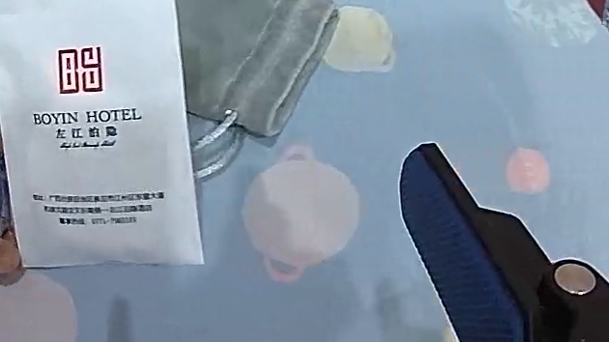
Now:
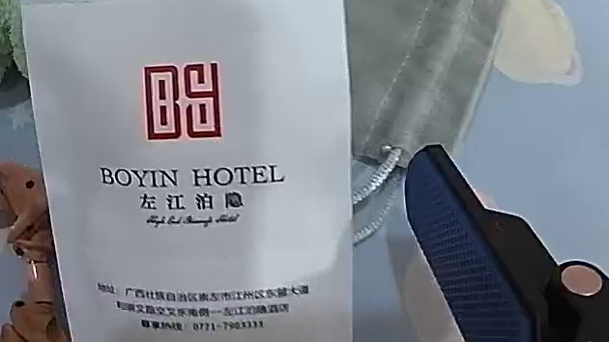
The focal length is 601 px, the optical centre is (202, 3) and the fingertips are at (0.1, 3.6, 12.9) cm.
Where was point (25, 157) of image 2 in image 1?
out of view
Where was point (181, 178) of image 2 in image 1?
[80, 117]
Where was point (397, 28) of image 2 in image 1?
[246, 34]
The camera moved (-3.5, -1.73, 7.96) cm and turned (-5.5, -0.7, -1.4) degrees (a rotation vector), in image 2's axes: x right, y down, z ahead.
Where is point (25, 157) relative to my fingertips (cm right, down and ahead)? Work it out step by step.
In image 1: out of view, so can't triangulate
Estimated depth ≈ 16.7 cm
Right of the camera ≈ -5.2 cm
Down from the camera ≈ 4.5 cm
From the fingertips = (right, down, depth) - fingertips = (-5.2, 4.5, 16.7) - (0.1, 3.6, 12.9) = (-5.3, 0.9, 3.8) cm
Between the fingers? no
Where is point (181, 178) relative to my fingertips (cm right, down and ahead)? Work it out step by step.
In image 1: (80, 117)
Lens distortion: small
With the camera's turn undone = (80, 117) rotated by (5.5, 0.7, 1.4) degrees = (87, 55)
Shift in y = 55 - 178 = -123 px
Pixels from centre = 55 - 3 = 52 px
Depth = (focal length · move down - pixels from centre · move ahead) / shift = (601 · (-1.73) - 52 · 7.96) / (-123) = (-1039.73 - 413.92) / (-123) = -1453.65 / (-123) = 11.8 cm
Right of the camera = (x - centre x) · depth / focal length = (181 - 202) · 11.8 / 601 = -0.4 cm
Down from the camera = (y - centre y) · depth / focal length = (178 - 3) · 11.8 / 601 = 3.4 cm
From the fingertips = (right, down, depth) - fingertips = (-0.4, 3.4, 11.8) - (0.1, 3.6, 12.9) = (-0.5, -0.2, -1.1) cm
Between the fingers? yes
